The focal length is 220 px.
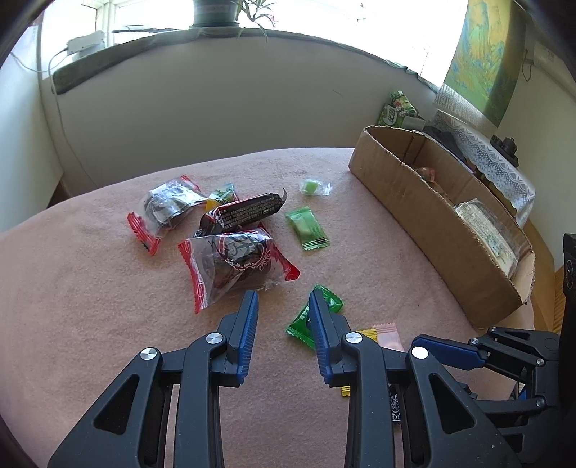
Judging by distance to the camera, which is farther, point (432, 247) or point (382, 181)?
point (382, 181)

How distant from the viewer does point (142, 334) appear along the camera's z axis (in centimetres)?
11.9

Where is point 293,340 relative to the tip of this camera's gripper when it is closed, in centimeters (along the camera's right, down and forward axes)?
(0.7, 3.2, 0.6)

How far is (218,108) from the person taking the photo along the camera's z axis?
527mm

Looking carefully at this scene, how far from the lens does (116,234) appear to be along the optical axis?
0.162 meters

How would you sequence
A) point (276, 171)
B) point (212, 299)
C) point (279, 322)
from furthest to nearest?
point (276, 171)
point (279, 322)
point (212, 299)

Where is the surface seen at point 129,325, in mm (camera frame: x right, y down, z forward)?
(-109, 61, 120)

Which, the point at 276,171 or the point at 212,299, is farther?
the point at 276,171

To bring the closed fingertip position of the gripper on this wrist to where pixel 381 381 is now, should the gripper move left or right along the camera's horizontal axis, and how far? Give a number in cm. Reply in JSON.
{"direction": "right", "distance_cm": 3.1}

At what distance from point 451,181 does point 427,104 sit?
0.902 m

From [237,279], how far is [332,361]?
79 mm

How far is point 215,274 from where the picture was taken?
0.123 metres

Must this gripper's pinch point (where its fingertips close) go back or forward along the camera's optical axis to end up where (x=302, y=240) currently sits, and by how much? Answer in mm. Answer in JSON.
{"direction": "forward", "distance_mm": 59}

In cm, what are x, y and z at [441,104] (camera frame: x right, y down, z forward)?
(82.5, -70.3, 77.6)

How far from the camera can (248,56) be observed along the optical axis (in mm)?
438

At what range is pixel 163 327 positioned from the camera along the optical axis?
0.414ft

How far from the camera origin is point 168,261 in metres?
0.158

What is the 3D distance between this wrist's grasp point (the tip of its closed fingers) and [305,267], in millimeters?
49

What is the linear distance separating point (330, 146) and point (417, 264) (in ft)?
2.439

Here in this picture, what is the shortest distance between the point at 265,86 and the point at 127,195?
20.87 inches

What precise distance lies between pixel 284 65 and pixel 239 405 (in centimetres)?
71.8

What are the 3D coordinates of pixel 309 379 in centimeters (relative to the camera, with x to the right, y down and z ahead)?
(1.6, 8.9, 12.0)

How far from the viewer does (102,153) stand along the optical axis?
43.8 cm

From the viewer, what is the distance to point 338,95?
642 millimetres

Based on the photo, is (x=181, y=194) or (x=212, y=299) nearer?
(x=212, y=299)

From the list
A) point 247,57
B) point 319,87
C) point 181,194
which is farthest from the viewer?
point 319,87

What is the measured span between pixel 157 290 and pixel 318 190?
0.571ft
